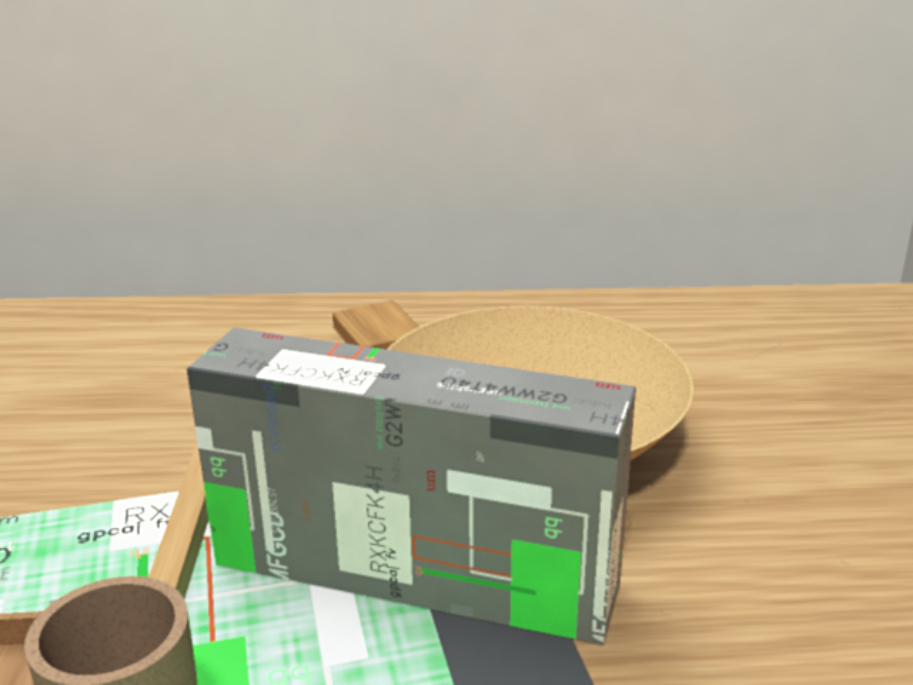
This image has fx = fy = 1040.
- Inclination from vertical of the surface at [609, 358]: 42°
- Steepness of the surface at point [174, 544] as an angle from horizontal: 0°
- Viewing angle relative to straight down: 62°
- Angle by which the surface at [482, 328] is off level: 52°
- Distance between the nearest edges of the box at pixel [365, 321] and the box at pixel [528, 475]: 15.6 centimeters
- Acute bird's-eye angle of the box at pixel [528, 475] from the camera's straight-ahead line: 72°
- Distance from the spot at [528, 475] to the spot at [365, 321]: 28.7 centimeters
